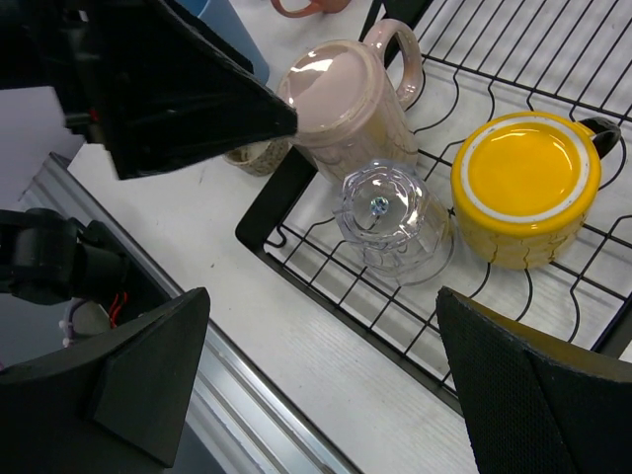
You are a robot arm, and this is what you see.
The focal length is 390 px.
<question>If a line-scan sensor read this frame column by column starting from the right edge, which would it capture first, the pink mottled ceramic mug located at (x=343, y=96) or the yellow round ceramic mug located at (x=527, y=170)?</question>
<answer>The yellow round ceramic mug</answer>
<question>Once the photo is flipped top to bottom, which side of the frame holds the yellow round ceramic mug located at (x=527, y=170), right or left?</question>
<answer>Right</answer>
